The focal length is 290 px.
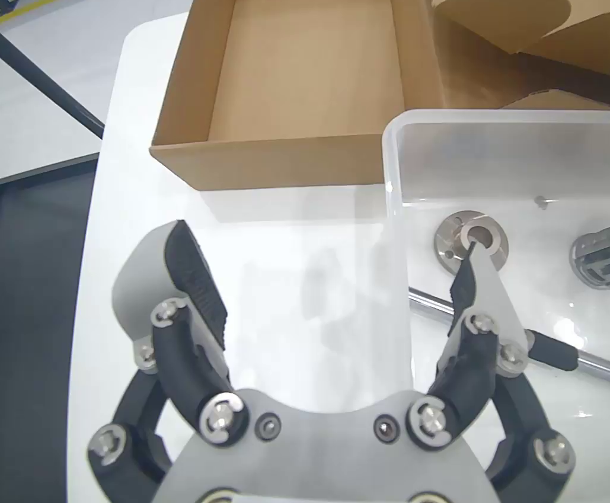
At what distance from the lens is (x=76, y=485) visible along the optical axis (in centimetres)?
23.2

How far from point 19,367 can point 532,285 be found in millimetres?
750

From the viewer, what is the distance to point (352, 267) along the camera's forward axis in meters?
0.236

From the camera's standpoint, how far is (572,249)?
211 mm

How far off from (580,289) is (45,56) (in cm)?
229.5

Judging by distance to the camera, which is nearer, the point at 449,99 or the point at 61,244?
the point at 449,99

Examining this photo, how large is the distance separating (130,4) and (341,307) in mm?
2036

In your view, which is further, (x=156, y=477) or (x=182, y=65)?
(x=182, y=65)

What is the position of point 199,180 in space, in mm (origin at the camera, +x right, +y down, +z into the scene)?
(-97, -65, 258)

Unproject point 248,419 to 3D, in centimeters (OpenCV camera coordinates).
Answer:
(-1.2, 3.7, 6.4)

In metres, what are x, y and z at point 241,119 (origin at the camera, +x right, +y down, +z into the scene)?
(-0.068, -0.141, 0.294)

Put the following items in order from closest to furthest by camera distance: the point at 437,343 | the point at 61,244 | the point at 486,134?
the point at 486,134 < the point at 437,343 < the point at 61,244

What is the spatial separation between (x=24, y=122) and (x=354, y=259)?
189.9 centimetres

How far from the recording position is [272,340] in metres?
0.235

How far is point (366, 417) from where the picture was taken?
0.064 m

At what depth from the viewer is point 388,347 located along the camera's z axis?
8.59 inches

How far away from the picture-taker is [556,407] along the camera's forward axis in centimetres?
19.1

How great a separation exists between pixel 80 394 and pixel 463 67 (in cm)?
41.1

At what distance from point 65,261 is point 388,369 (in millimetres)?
588

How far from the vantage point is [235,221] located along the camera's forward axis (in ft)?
0.876

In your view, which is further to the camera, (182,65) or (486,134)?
(182,65)

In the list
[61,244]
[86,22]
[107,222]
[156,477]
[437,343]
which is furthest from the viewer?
[86,22]

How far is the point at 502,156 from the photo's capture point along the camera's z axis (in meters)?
0.178
